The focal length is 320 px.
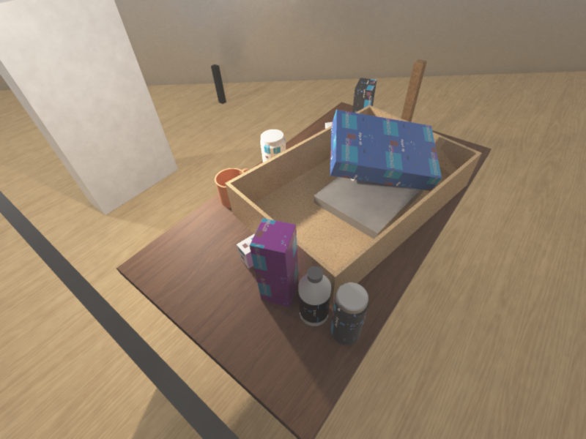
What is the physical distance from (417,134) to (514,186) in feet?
4.449

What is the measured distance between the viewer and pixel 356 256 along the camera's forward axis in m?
0.665

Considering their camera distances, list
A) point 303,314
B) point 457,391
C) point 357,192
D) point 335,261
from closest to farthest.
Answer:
point 303,314 → point 335,261 → point 357,192 → point 457,391

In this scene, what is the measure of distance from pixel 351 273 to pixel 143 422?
38.29 inches

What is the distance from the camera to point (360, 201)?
901mm

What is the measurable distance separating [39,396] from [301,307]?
1189 millimetres

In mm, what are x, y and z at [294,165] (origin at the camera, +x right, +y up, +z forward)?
(3, 168, 987)

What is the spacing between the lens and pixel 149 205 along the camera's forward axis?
1.864 metres

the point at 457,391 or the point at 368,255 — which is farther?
the point at 457,391

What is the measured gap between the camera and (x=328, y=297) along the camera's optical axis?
626 mm

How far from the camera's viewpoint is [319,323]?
68.2cm

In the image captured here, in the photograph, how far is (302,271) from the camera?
74.6cm

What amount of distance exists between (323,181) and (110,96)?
4.049 feet

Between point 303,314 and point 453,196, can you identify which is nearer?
point 303,314

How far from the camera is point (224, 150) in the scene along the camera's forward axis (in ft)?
7.286

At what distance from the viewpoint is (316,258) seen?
2.182 ft

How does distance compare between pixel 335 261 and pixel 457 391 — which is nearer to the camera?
pixel 335 261

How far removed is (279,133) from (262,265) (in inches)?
19.82

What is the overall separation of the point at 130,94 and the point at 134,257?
1166 mm

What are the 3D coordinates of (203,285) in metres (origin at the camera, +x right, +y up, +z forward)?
(-0.218, -0.161, 0.769)

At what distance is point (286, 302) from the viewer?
2.326ft

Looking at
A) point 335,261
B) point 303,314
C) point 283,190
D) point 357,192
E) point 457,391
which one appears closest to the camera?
point 303,314

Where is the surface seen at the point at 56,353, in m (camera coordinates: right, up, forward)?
(-0.960, -0.544, 1.283)
